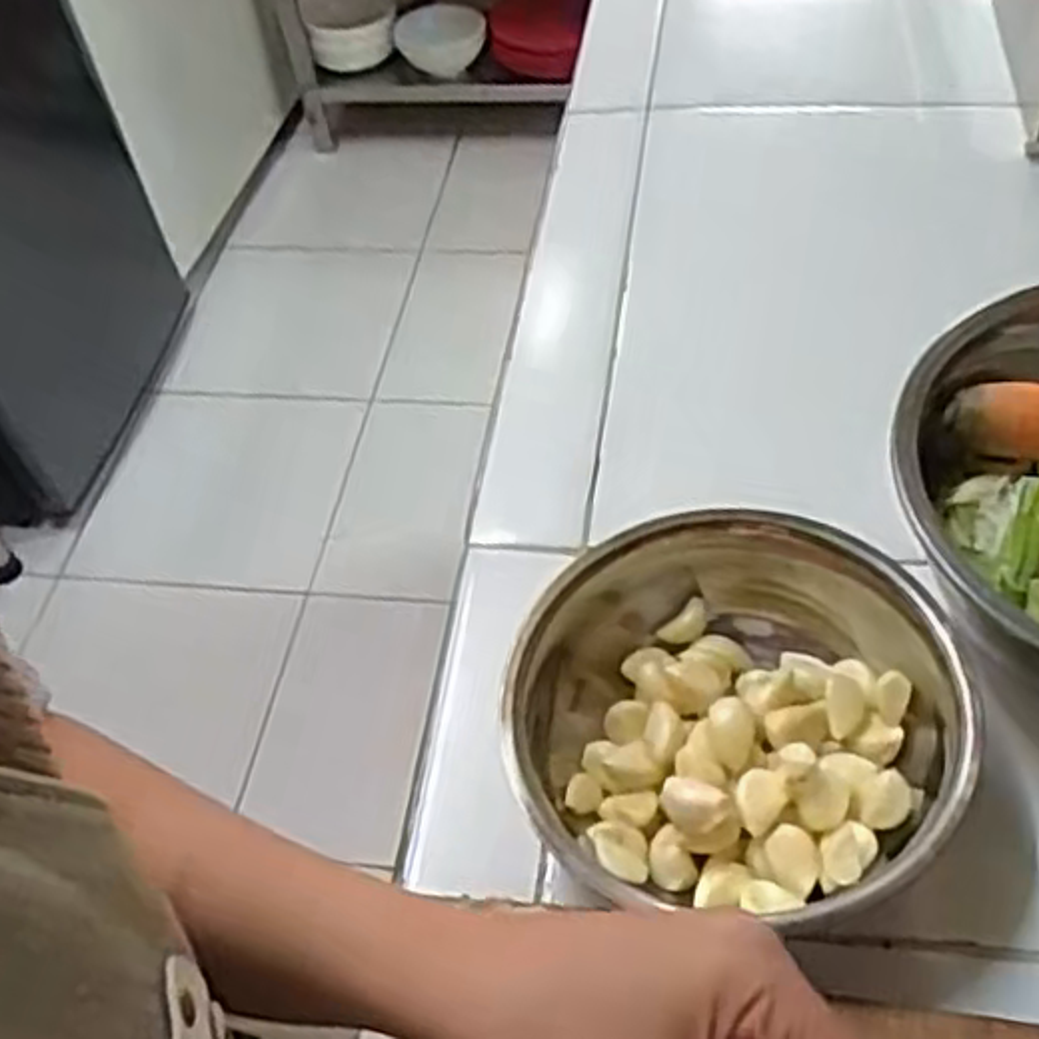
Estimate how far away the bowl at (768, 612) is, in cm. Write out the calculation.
Edges: (499, 713), (979, 713)
True size ≈ 20.4 cm
Apparent size = 979 - 499 = 480 px
Focal length ≈ 1150 px
Distance from the camera = focal length × true size / apparent size = 1150 × 20.4 / 480 = 48.9 cm
